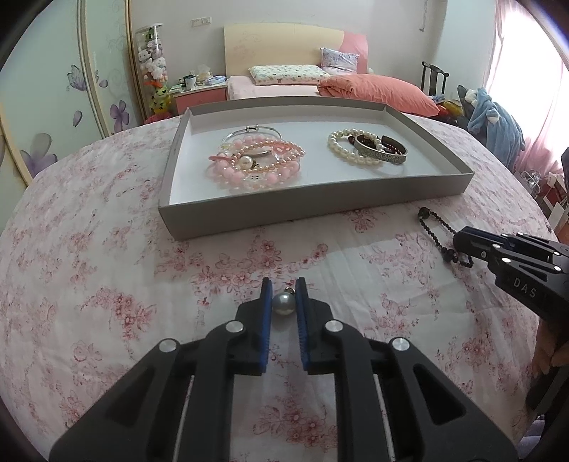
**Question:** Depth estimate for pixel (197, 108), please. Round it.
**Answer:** Roughly 0.25 meters from the viewpoint.

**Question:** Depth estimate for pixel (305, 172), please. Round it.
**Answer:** Roughly 0.20 meters from the viewpoint.

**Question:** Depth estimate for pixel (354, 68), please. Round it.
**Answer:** Roughly 1.67 meters from the viewpoint.

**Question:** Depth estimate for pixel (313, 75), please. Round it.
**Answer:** Roughly 1.44 meters from the viewpoint.

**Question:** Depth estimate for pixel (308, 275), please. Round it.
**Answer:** Roughly 0.14 meters from the viewpoint.

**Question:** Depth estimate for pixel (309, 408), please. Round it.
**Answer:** Roughly 0.08 meters from the viewpoint.

